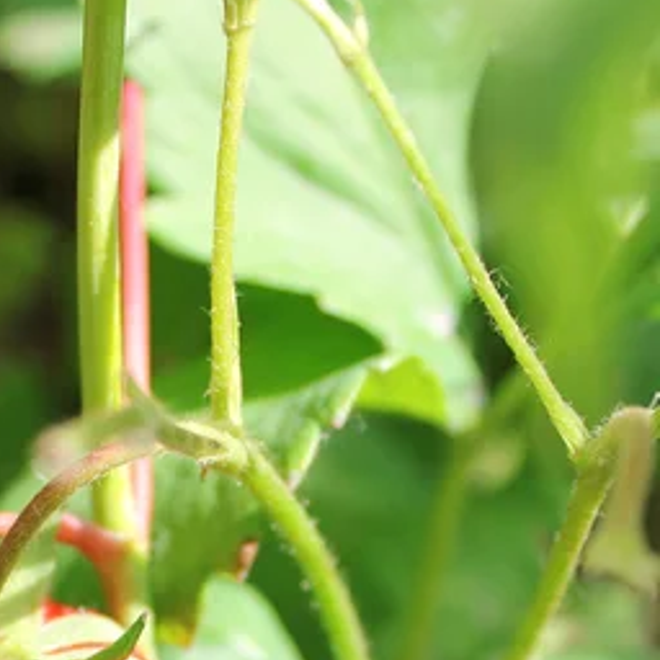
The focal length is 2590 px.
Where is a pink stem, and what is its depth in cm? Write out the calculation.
Position in the image: (137, 274)
Opposite edges: (127, 83), (143, 537)
Apparent span = √((143 − 127)² + (537 − 83)²) = 454 px
Real span ≈ 3.2 cm
Depth = focal length × real span / apparent span = 2590 × 3.2 / 454 = 18.3 cm
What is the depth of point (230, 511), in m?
0.179
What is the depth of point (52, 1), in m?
0.252
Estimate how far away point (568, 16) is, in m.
0.090
